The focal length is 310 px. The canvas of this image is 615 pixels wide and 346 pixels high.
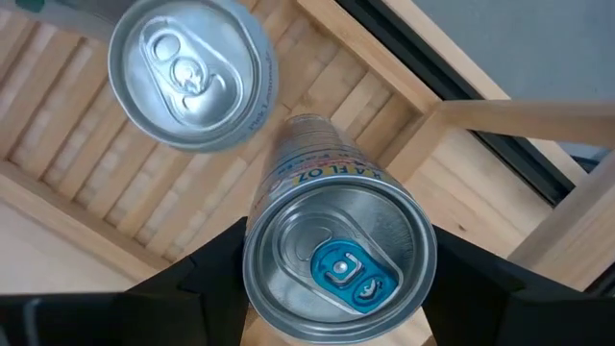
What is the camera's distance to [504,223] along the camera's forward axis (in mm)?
278

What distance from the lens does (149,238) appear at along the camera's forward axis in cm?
25.7

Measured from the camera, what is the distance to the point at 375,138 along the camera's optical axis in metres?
0.249

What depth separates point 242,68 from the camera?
0.113 meters

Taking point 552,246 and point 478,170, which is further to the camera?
point 478,170

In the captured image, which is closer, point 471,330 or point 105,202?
point 471,330

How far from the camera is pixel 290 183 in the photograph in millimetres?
82

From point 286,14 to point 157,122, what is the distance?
150 millimetres

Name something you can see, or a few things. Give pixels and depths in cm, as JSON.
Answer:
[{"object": "slats", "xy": [332, 83], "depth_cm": 23.9}]

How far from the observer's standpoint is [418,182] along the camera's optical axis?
0.263 meters

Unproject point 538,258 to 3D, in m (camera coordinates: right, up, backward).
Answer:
(0.081, -0.029, -0.107)

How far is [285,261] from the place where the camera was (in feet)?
0.272

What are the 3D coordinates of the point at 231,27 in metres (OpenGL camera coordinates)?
(-0.026, 0.053, -0.112)

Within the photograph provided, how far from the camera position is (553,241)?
0.107 m

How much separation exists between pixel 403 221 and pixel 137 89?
10.5 cm

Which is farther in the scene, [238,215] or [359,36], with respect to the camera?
[238,215]

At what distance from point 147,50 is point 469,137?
0.794ft

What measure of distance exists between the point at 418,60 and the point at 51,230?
1.048ft
